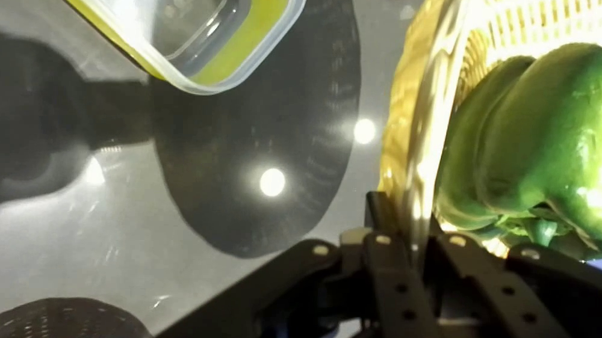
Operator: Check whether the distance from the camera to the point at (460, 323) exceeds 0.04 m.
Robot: yes
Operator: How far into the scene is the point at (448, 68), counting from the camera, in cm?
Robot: The point at (448, 68) is at a depth of 12.9 cm.
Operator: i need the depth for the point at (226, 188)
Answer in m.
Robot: From the viewpoint of this photo, the point at (226, 188) is 0.345 m away.
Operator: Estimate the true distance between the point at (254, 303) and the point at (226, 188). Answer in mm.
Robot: A string stretched from the point at (254, 303) to the point at (226, 188) would measure 252 mm.
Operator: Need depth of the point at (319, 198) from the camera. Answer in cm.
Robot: From where the picture was taken, the point at (319, 198) is about 40.5 cm away.
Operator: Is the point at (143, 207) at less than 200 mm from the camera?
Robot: no
